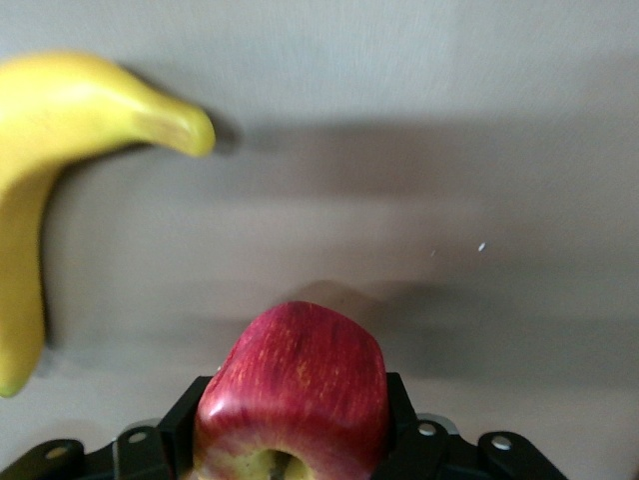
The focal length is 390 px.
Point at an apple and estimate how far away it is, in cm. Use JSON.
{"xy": [294, 407], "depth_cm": 11.1}
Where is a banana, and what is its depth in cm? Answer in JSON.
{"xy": [72, 107], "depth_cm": 13.0}
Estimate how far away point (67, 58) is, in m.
0.14
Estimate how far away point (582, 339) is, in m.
0.17
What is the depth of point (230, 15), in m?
0.14
